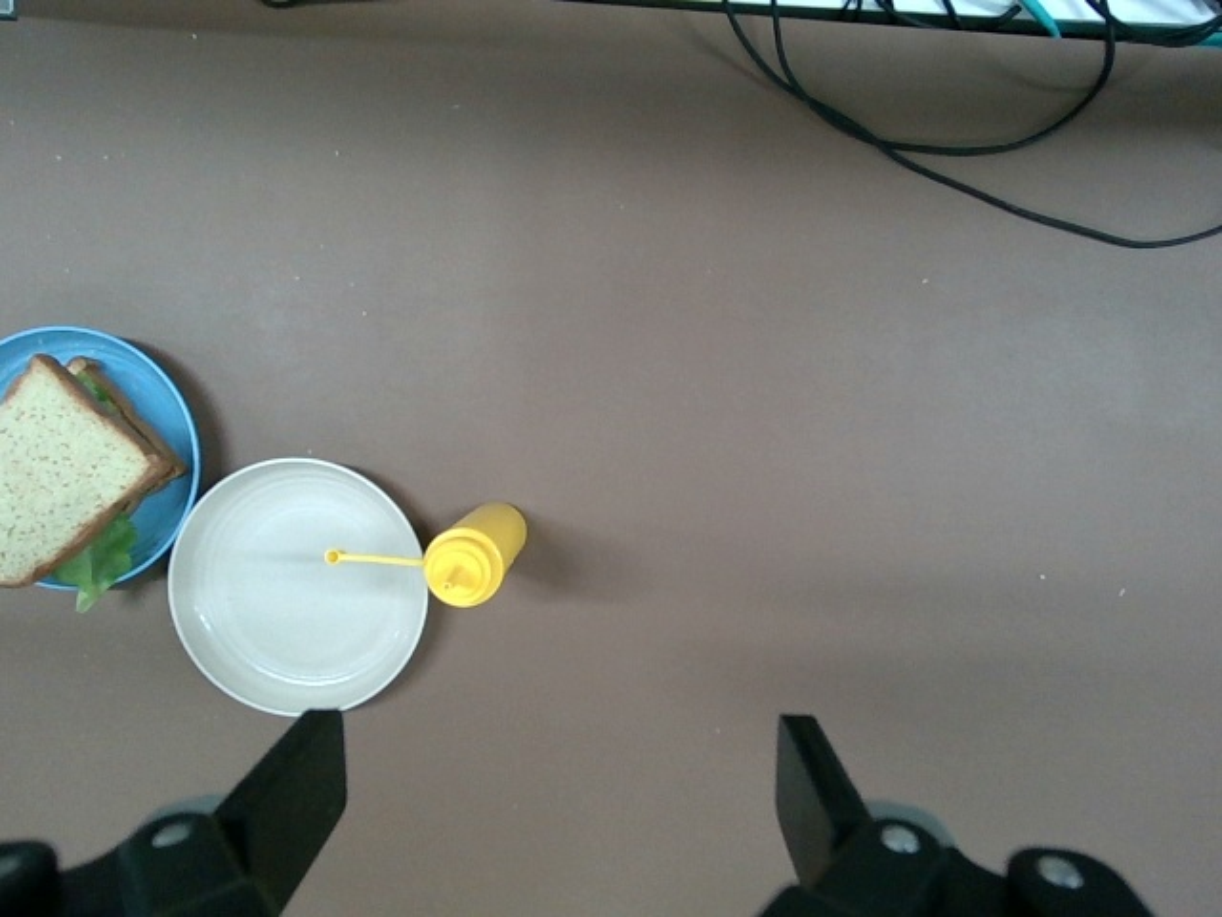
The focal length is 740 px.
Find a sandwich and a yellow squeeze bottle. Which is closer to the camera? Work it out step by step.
Sandwich: at (83, 459), depth ≈ 51.7 cm
Yellow squeeze bottle: at (468, 558), depth ≈ 43.3 cm
Depths: 43.3 < 51.7
Closer: yellow squeeze bottle
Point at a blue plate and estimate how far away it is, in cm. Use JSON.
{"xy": [159, 516], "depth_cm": 56.6}
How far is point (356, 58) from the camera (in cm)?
55.6
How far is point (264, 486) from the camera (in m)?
0.562
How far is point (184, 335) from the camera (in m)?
0.569
